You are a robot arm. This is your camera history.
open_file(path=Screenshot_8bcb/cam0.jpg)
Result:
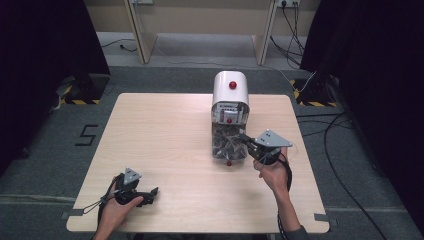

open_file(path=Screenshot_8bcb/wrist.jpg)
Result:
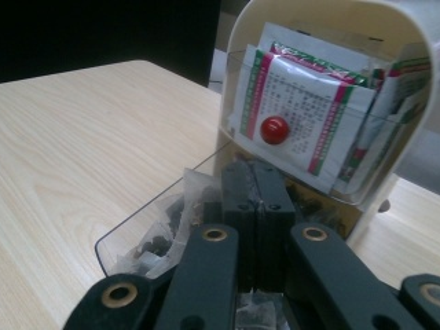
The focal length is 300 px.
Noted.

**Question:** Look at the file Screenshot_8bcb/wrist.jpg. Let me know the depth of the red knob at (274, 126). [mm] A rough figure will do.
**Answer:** 176 mm

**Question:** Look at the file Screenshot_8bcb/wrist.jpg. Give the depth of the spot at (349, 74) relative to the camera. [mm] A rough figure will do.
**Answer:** 170 mm

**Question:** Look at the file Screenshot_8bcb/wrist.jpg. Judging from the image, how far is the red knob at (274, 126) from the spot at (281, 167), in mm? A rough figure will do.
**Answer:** 34 mm

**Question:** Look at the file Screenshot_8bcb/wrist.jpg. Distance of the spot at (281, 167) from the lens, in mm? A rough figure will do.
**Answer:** 199 mm

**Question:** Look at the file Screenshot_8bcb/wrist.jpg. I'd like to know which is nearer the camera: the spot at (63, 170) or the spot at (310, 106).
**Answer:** the spot at (310, 106)

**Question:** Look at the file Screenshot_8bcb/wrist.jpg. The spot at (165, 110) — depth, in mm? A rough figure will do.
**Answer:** 476 mm

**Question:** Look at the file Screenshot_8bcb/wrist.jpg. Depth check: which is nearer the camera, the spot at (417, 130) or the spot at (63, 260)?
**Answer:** the spot at (417, 130)

